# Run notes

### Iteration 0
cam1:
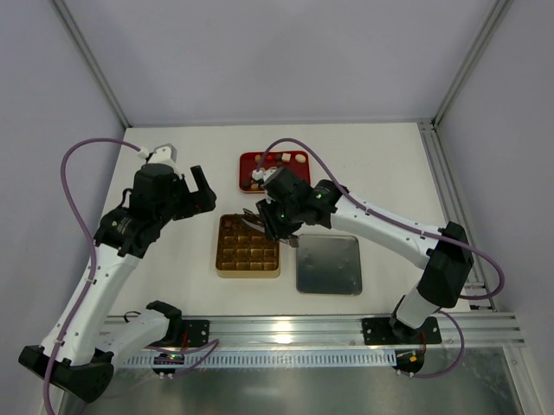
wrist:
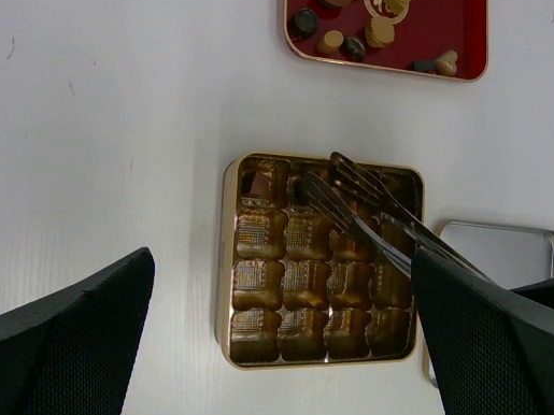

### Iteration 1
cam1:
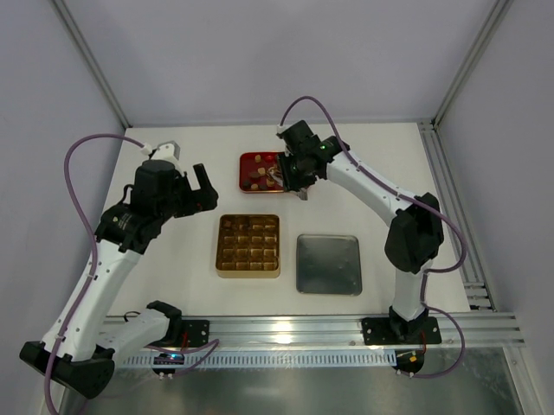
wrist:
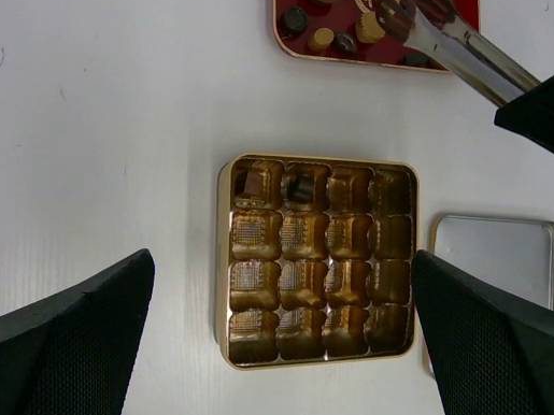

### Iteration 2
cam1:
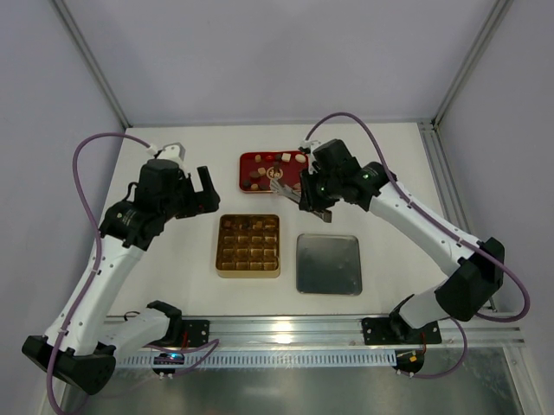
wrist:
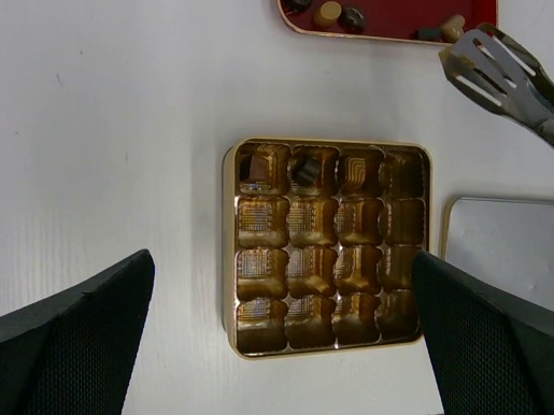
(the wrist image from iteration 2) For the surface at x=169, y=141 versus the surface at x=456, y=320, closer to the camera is the surface at x=456, y=320.
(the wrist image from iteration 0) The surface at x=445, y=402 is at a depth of 11.9 centimeters.
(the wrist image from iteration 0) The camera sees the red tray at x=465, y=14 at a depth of 47.3 centimeters.
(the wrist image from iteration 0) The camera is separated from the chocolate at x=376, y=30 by 42.1 centimeters.
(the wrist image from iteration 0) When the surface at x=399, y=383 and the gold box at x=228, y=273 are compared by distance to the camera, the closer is the gold box at x=228, y=273.
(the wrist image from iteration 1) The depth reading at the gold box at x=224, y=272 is 35.3 centimeters.
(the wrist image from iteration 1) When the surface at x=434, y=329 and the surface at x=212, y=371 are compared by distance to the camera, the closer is the surface at x=434, y=329.
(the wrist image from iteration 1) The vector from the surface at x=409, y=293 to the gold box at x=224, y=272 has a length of 17.5 centimeters.
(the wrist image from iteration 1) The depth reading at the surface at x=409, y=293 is 39.2 centimeters.
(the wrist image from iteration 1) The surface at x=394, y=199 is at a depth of 40.9 centimeters.
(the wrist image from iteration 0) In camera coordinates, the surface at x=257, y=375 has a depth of 40.1 centimeters.
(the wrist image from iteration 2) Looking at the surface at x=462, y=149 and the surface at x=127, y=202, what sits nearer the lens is the surface at x=127, y=202.
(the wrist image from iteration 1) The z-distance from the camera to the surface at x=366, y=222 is 41.0 centimeters.
